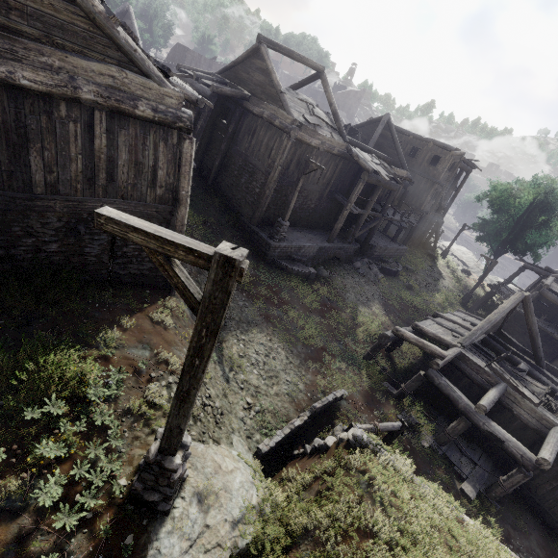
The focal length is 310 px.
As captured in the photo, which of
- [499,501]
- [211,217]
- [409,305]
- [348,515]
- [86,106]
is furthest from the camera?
[409,305]

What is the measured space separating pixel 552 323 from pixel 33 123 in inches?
1352

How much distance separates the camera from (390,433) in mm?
10315

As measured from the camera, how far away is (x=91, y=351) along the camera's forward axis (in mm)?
7047

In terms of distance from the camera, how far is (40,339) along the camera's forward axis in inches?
248

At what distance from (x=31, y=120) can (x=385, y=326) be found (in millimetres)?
18466

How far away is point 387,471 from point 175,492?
451 cm

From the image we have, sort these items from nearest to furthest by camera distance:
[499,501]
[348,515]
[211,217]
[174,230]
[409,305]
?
[348,515]
[174,230]
[499,501]
[211,217]
[409,305]

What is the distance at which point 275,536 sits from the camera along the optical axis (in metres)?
5.58

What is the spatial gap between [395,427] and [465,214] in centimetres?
7994

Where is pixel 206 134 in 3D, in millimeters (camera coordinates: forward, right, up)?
(20930, -4841, 9650)

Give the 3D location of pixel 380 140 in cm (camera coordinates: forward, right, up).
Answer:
(2758, 900, 1220)

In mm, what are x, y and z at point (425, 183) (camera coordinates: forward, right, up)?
(29609, 14042, 9129)

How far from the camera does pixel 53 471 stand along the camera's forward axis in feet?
16.0

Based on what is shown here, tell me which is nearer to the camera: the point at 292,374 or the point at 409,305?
the point at 292,374

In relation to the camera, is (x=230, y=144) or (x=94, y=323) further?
(x=230, y=144)

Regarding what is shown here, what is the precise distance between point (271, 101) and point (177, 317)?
13708mm

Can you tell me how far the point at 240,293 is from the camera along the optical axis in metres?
14.6

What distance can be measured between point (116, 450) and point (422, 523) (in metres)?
5.95

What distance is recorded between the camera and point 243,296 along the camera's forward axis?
14.6 m

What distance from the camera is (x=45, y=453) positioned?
4678 millimetres

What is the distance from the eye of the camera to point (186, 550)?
479 cm

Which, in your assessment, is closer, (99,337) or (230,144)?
(99,337)
